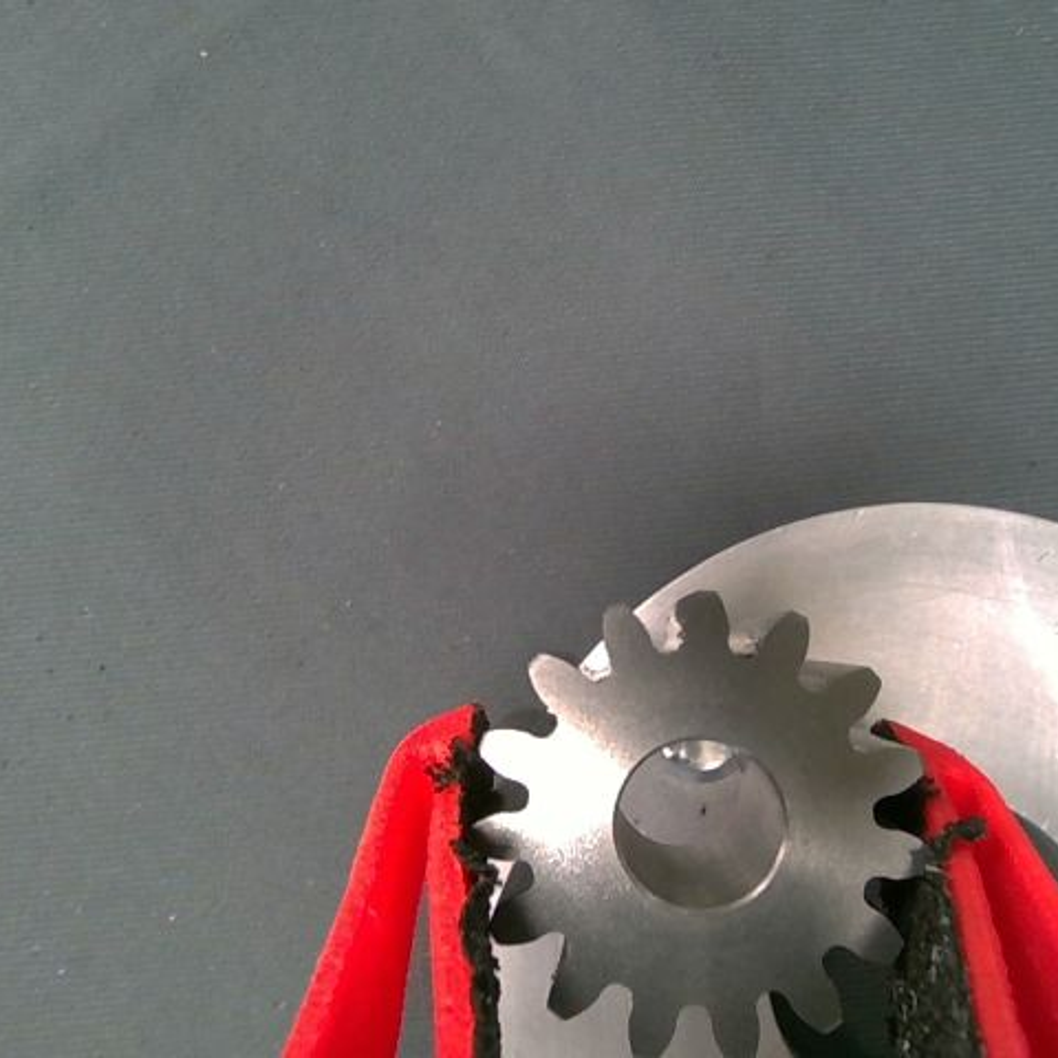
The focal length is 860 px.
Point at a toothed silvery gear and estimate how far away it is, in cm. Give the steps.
Pixel: (697, 913)
Edge pixels: (694, 1003), (705, 593)
Apparent size = sqrt((705 - 694)^2 + (1003 - 593)^2) = 410 px
Actual size ≈ 3.6 cm
Distance from the camera = focal length * actual size / apparent size = 860 * 3.6 / 410 = 7.6 cm
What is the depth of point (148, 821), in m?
0.134
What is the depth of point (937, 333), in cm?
14.0
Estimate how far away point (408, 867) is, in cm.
7.4
